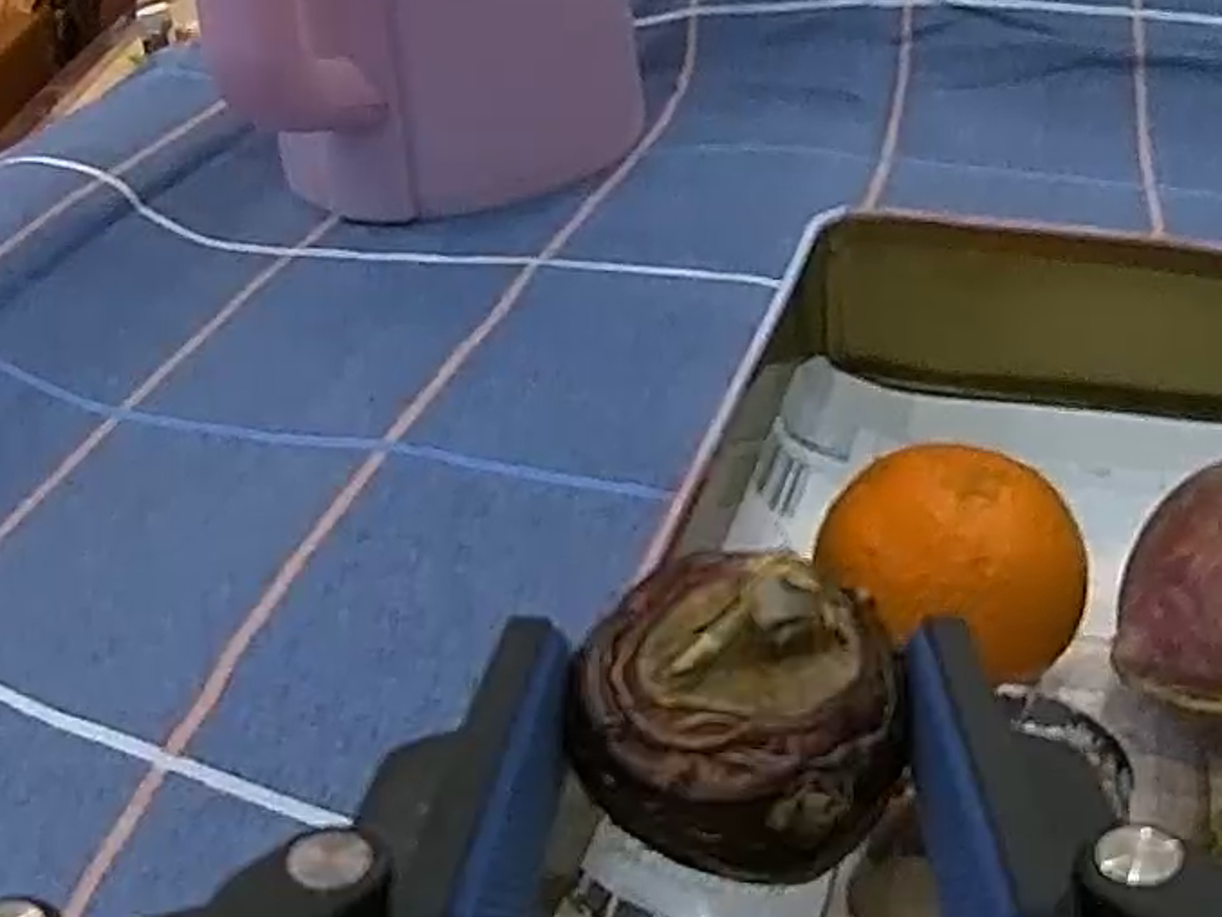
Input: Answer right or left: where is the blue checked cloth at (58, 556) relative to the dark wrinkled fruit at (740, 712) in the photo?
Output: Left.
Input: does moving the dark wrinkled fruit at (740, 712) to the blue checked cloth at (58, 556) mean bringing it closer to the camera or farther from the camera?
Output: Farther.
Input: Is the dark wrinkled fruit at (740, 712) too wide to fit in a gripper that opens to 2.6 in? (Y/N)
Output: N.
